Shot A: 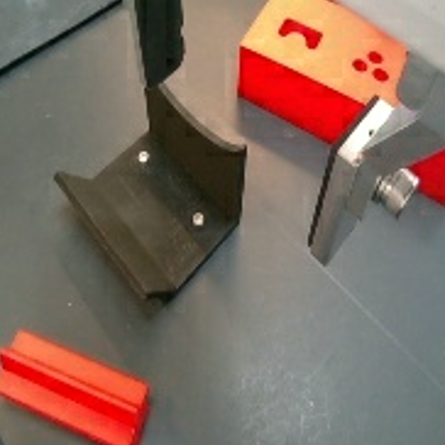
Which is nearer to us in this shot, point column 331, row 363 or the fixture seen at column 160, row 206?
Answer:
point column 331, row 363
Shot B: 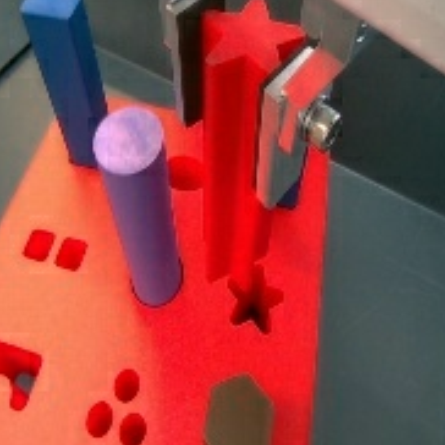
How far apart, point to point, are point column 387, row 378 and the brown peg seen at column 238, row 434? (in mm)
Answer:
161 mm
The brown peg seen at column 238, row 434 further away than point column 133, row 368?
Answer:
no
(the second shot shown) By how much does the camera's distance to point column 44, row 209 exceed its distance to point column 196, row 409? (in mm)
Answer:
58 mm
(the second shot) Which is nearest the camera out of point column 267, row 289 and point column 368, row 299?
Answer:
point column 267, row 289
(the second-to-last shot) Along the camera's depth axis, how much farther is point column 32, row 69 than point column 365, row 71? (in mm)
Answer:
63 mm
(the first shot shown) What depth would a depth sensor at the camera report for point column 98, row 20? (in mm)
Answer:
468 mm
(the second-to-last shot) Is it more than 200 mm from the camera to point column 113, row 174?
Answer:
yes
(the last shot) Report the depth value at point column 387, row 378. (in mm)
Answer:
280 mm
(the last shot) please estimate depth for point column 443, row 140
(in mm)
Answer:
312 mm
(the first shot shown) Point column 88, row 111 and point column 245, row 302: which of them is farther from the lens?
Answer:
point column 88, row 111
